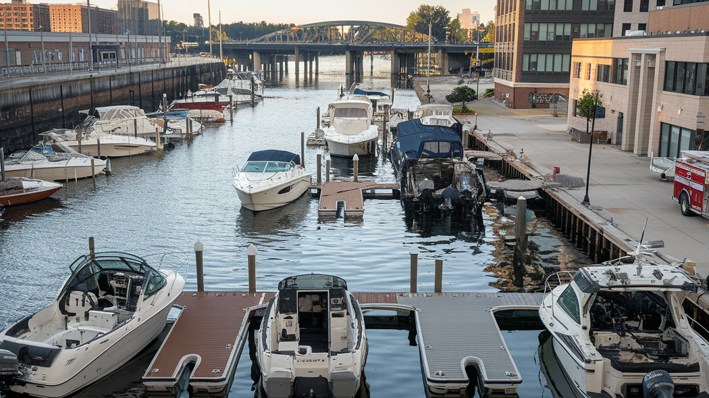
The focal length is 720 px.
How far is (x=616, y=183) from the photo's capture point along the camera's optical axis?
103 feet

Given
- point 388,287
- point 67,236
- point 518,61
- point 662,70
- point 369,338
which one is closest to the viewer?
point 369,338

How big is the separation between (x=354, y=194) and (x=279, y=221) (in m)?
4.87

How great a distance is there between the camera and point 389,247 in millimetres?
26784

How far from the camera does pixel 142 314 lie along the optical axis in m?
16.3

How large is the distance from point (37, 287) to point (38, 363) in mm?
8269

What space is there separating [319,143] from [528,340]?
35.1 metres

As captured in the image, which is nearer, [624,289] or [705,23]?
[624,289]

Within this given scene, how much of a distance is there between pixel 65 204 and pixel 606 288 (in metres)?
26.2

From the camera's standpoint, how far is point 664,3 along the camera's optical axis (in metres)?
60.0

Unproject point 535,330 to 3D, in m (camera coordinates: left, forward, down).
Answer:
(-4.73, 19.04, 3.44)

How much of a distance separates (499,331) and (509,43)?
58962 millimetres

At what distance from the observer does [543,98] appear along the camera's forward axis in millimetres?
67381

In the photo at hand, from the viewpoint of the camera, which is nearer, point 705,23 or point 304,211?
point 304,211

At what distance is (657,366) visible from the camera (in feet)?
44.8

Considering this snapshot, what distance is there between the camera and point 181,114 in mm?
61375

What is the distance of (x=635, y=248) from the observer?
21.1 meters

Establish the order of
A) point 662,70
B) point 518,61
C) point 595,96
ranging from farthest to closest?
point 518,61
point 595,96
point 662,70

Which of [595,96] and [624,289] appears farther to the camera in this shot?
[595,96]

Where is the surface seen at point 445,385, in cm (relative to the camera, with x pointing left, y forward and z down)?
(-188, 1481, 383)

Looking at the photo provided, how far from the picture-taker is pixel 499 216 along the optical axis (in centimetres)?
3173

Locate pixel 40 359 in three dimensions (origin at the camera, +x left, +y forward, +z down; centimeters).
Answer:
(624, 1409, 320)

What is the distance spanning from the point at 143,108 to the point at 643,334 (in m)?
70.7
